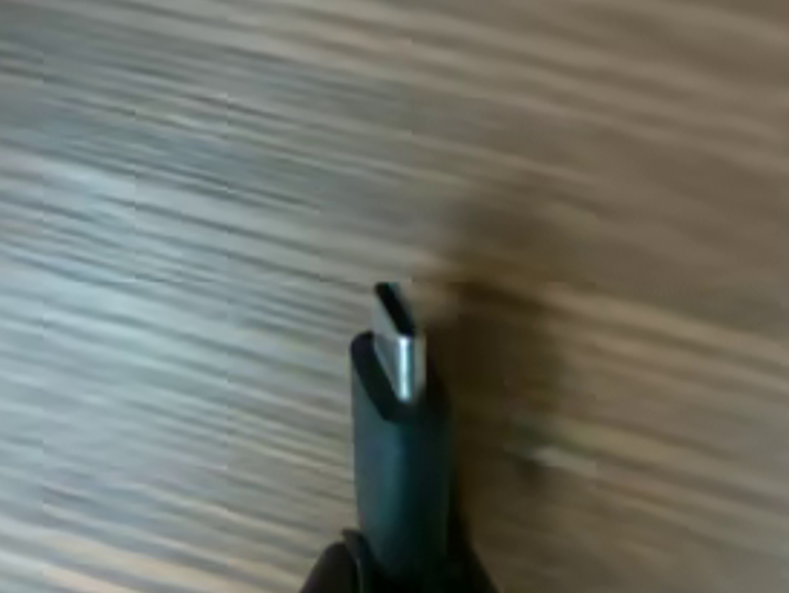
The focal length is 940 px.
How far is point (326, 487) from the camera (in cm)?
9.6
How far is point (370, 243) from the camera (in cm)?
8.4
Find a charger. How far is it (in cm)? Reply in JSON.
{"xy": [401, 438], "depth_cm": 8.2}
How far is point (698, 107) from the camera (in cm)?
7.2
